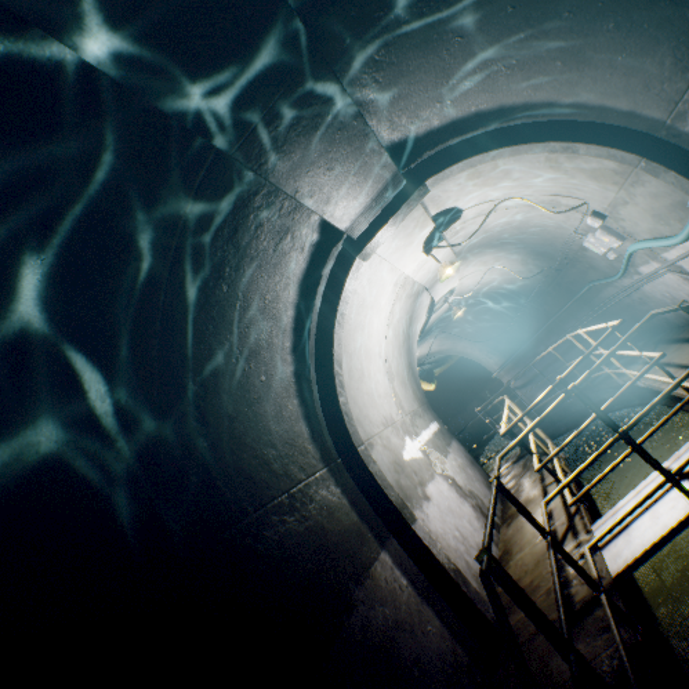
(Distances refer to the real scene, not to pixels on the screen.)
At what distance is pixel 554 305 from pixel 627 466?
4543mm

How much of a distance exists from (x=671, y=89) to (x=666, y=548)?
4.92m

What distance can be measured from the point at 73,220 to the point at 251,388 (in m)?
1.91

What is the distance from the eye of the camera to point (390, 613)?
145 inches

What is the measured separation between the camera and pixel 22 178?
75.5 inches

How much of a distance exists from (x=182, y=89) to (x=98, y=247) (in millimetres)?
904

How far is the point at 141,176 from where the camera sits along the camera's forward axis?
238 cm

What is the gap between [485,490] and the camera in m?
7.95

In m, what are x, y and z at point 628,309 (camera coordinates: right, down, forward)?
(5.92, -0.72, 8.69)

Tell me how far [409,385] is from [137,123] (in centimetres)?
706

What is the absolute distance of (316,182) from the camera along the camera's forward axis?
3429 mm

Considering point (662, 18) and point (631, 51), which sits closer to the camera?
point (662, 18)

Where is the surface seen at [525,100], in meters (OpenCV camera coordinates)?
(1.63, -2.19, 3.67)

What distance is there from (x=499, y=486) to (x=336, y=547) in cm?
144

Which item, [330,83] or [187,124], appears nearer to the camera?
[187,124]

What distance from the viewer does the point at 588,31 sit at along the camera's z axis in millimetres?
2747

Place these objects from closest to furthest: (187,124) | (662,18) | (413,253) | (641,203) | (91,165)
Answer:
1. (91,165)
2. (187,124)
3. (662,18)
4. (641,203)
5. (413,253)

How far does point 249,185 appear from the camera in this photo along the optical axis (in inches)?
121

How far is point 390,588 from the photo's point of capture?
154 inches

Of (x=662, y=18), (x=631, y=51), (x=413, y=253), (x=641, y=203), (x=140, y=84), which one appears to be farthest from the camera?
(x=413, y=253)

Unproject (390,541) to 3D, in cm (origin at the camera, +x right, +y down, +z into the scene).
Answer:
(47, 190, 445)

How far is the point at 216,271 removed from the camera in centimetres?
319
